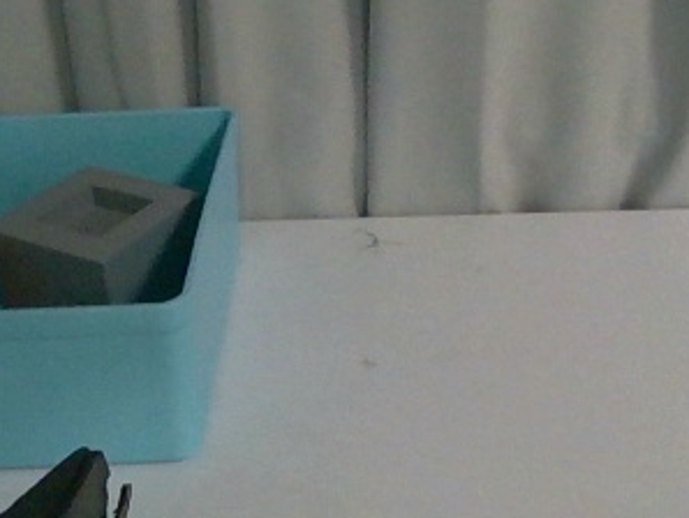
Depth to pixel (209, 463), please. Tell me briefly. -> From the viewpoint of this photo, pixel (209, 463) is 0.477 meters away.
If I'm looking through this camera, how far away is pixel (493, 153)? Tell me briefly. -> Measured from the camera, pixel (493, 153) is 0.663 meters away.
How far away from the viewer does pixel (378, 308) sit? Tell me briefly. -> The camera is separated from pixel (378, 308) by 0.589 meters.
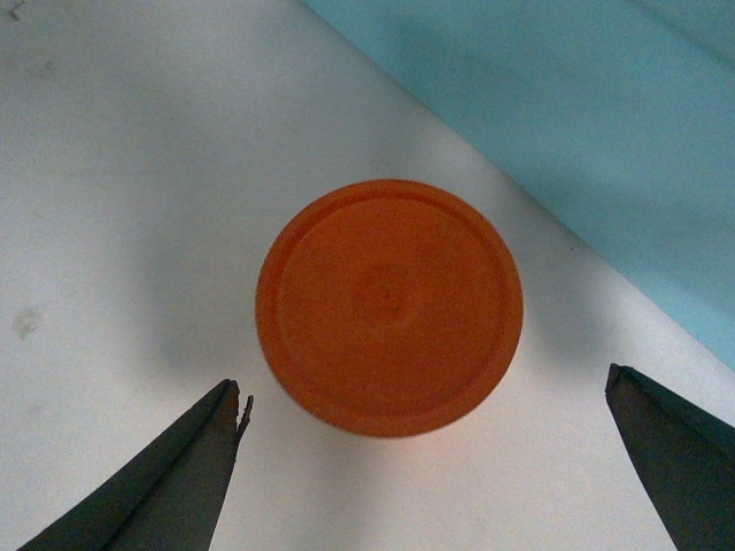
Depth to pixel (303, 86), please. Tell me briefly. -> From the viewpoint of this photo, pixel (303, 86) is 0.188 meters away.
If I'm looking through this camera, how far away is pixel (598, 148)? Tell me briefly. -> Measured from the camera, pixel (598, 148) is 0.117 meters away.
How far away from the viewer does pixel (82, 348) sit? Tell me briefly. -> The camera is separated from pixel (82, 348) by 0.152 meters.
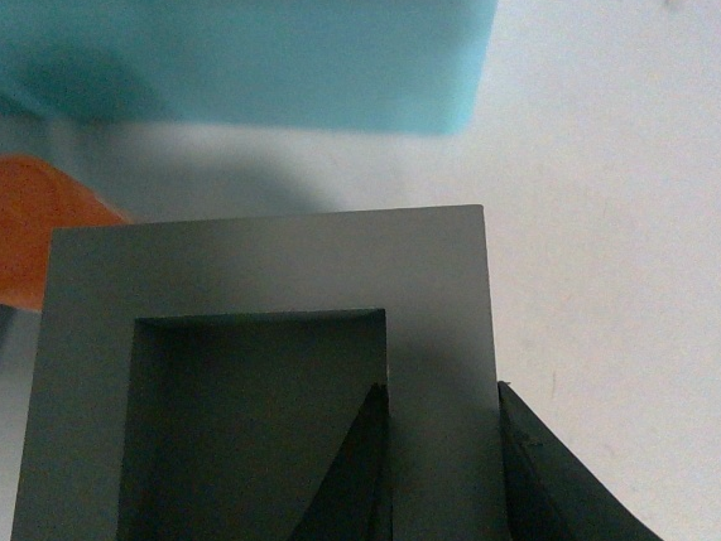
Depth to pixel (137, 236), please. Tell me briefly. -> From the viewpoint of this photo, pixel (137, 236) is 0.104 meters away.
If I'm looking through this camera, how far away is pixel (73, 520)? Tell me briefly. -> Measured from the camera, pixel (73, 520) is 0.091 meters away.
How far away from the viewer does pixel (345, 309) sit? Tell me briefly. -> The camera is separated from pixel (345, 309) by 0.096 meters.
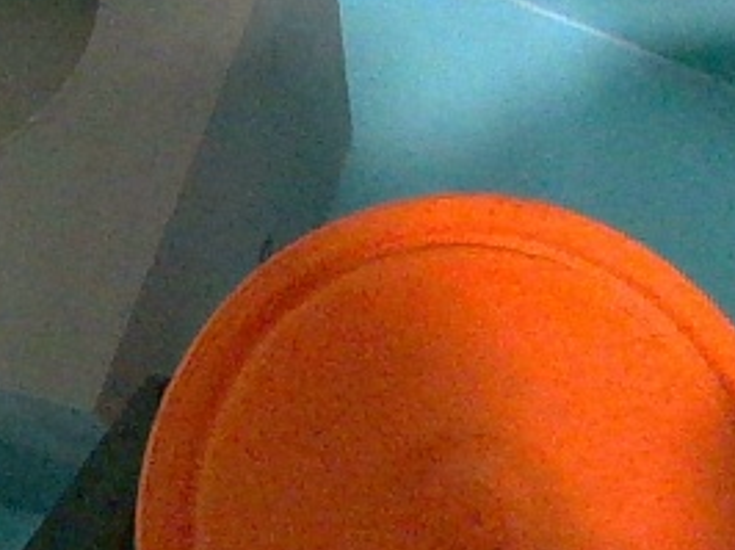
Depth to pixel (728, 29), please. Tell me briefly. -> From the viewpoint of this photo, pixel (728, 29) is 0.226 meters away.
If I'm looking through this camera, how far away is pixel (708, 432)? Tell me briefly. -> Measured from the camera, pixel (708, 432) is 0.078 meters away.
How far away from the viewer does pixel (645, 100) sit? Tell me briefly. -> The camera is separated from pixel (645, 100) by 0.237 meters.
